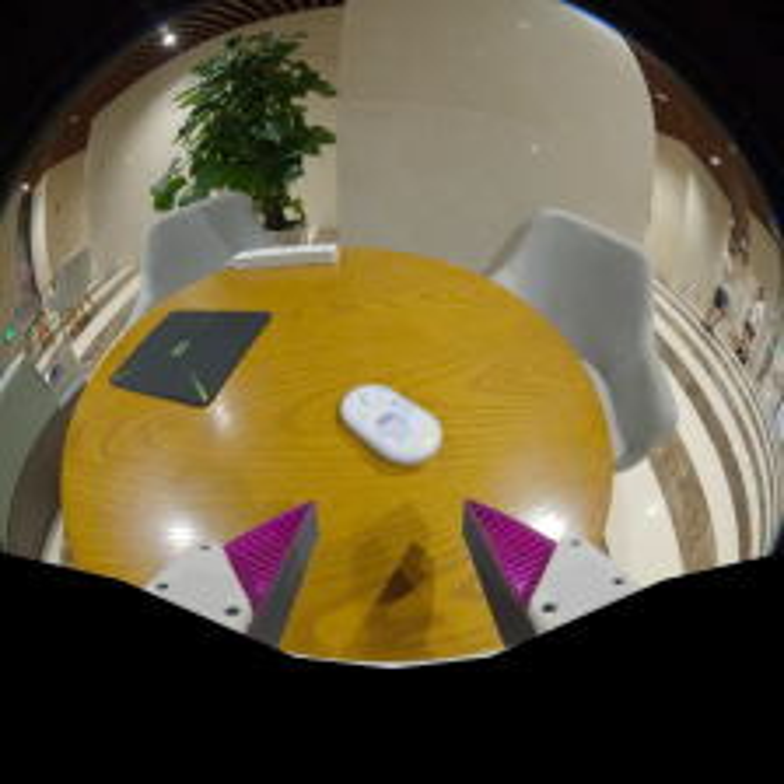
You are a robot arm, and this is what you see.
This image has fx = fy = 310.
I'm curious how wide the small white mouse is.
0.052 meters

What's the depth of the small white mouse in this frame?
0.277 meters

